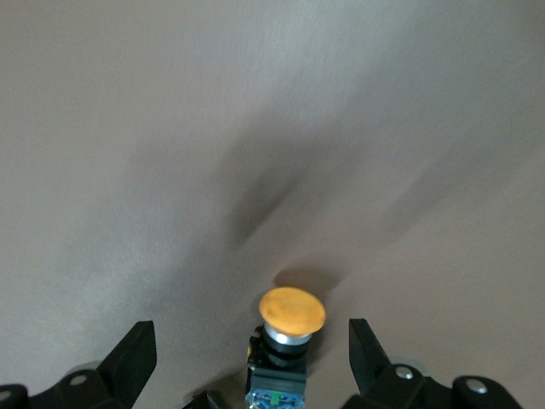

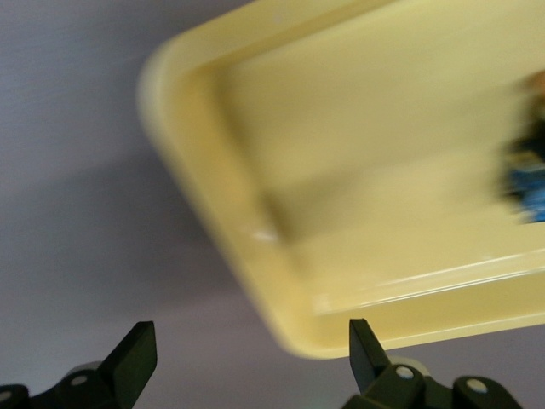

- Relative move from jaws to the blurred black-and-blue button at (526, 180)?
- 5.9 inches right; 2.8 inches up; 0.8 inches forward
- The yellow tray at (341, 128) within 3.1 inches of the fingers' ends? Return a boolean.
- false
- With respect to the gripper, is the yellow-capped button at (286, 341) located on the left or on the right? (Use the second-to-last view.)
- right
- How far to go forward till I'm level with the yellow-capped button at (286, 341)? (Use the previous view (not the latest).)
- ~0.9 inches
